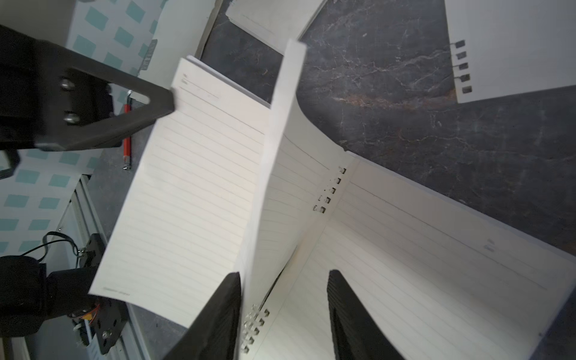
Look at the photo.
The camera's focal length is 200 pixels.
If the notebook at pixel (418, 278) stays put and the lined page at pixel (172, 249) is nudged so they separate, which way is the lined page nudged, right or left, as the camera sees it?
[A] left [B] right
[A] left
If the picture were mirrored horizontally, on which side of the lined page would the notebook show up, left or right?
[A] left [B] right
[A] left
